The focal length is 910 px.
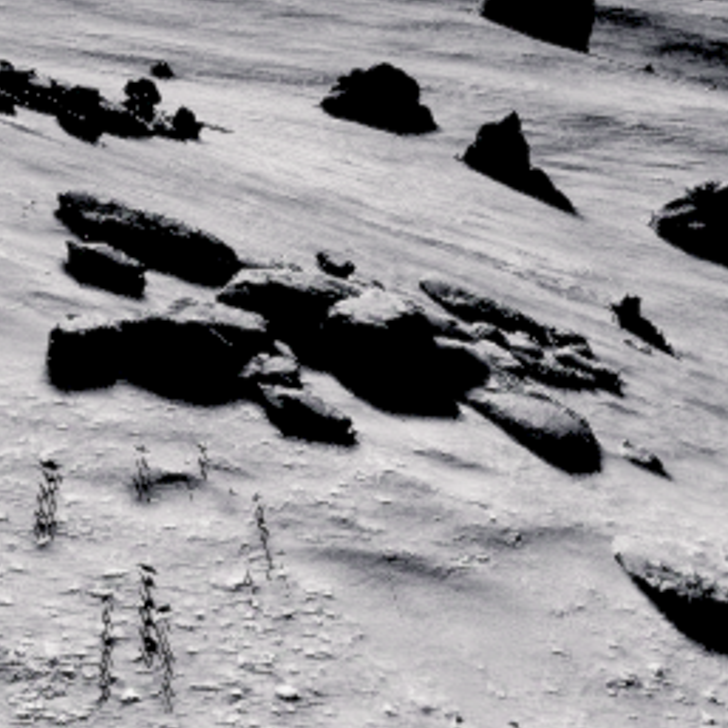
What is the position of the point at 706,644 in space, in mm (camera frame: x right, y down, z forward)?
(2225, 1817, 5485)

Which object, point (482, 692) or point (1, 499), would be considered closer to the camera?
point (482, 692)

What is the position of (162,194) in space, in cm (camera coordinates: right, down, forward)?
(-268, -234, 1359)

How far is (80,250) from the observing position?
29.2 ft

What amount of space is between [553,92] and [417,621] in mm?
56496

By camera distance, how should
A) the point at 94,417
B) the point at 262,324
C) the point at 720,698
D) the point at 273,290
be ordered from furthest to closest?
the point at 273,290 > the point at 262,324 > the point at 94,417 > the point at 720,698

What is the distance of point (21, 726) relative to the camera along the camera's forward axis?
3.50 m

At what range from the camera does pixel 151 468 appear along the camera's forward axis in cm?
568

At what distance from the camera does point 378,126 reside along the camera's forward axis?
40.4 metres

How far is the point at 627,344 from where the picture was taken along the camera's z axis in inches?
569

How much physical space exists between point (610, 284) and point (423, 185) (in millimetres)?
7976

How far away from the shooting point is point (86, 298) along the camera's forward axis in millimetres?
8165

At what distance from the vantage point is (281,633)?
4404 mm

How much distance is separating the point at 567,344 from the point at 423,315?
378cm

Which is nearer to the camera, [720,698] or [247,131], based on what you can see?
[720,698]

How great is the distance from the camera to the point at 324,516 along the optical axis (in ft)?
18.6

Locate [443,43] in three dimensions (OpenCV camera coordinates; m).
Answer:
(6.80, -25.14, 73.29)

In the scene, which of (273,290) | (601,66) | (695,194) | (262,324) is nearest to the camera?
(262,324)

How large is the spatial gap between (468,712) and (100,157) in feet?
40.3

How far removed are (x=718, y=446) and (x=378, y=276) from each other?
208 inches

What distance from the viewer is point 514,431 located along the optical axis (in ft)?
27.4

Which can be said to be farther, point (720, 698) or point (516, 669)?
point (720, 698)

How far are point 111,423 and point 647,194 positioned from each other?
31.8 meters
